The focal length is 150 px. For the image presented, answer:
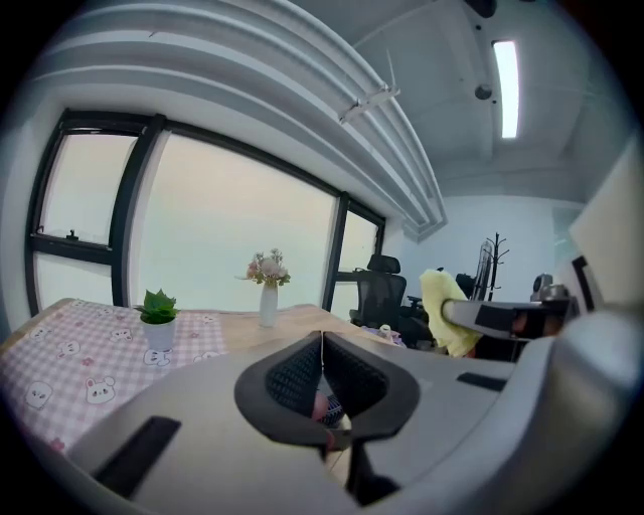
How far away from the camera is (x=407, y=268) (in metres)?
2.445

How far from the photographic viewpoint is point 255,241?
1.104 meters

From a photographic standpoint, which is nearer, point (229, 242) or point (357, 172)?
point (229, 242)

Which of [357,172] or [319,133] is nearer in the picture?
[319,133]

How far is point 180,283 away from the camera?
0.796 metres

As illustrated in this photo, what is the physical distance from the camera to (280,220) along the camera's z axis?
3.989 ft

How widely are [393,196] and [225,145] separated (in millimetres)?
1835

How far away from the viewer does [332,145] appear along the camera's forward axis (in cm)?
105.0

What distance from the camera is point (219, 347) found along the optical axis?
0.394 m

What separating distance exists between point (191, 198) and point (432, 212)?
9.565ft

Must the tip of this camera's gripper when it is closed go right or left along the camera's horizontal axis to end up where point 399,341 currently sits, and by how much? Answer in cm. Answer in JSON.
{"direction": "right", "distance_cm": 67.2}

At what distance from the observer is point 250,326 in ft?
1.890

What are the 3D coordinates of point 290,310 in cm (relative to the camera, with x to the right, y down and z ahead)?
(-17.6, 30.8, 84.6)

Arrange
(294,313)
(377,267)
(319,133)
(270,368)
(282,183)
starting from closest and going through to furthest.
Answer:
(270,368)
(294,313)
(319,133)
(282,183)
(377,267)

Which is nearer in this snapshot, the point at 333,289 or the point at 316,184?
the point at 316,184

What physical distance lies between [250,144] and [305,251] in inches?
39.53

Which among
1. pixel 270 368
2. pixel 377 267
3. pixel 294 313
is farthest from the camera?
pixel 377 267

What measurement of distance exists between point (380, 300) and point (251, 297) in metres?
1.186

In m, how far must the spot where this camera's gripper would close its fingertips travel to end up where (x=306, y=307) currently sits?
0.883

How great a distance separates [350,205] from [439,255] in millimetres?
1964

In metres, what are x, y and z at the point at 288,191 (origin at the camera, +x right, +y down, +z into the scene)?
(-0.277, -0.566, 1.224)

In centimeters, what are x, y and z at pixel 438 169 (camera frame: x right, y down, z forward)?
(239.3, -179.8, 237.6)

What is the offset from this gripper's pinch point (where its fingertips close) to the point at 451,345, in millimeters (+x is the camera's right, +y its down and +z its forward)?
(142, 48, 17)

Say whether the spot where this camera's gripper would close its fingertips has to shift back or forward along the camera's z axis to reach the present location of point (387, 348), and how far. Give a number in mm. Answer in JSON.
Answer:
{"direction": "back", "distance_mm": 35}

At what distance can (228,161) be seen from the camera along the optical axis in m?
0.890

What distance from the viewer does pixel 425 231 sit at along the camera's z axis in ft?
8.301

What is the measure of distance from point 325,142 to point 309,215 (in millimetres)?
645
